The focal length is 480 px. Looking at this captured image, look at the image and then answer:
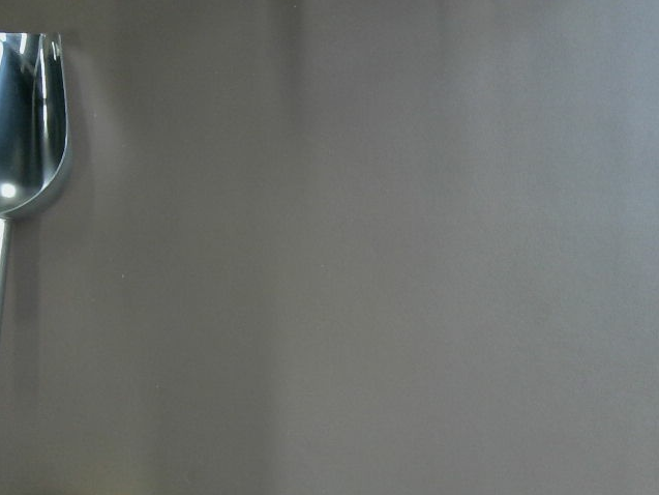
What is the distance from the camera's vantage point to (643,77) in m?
0.340

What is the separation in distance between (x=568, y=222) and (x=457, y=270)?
0.086m

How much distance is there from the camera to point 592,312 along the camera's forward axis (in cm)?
33.7

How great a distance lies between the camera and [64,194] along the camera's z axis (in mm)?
351

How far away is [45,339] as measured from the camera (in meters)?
0.348

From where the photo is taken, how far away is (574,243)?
1.112 feet

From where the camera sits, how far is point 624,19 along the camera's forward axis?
342 mm

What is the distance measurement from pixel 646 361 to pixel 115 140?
0.412m

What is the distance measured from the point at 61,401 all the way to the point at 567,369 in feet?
1.191

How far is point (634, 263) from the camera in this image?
337 millimetres

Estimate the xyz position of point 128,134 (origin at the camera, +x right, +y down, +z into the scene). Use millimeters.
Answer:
(-147, -83, 350)

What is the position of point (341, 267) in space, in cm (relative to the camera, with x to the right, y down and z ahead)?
(0.9, 1.4, 34.3)

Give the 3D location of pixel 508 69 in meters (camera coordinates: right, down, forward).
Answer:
(0.129, -0.128, 0.343)

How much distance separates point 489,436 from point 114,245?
30.1cm

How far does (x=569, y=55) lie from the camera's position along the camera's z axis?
1.123ft

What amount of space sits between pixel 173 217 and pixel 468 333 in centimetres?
22.8

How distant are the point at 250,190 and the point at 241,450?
0.613ft

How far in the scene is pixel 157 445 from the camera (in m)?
0.344
